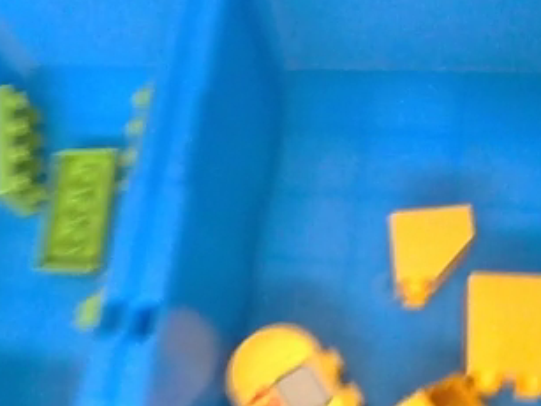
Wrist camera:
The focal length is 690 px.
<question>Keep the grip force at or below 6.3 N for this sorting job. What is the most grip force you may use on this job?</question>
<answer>6.3 N</answer>
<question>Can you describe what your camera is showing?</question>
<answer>It's a blurry view into a blue container split by a wall, with green toy bricks on the left and yellow-orange toy pieces on the right.</answer>
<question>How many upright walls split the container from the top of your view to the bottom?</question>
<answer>There is one.</answer>
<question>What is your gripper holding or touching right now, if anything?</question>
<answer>Nothing that can be seen</answer>
<question>Distance between the divider at (182, 168) and the spot at pixel (485, 37) please
A rough figure will do. Say it as you would aloud.</question>
<answer>Six inches.</answer>
<question>Estimate how far from the lens the divider at (182, 168) is. A rough figure will do. Say it as you would aloud.</question>
<answer>Nine inches.</answer>
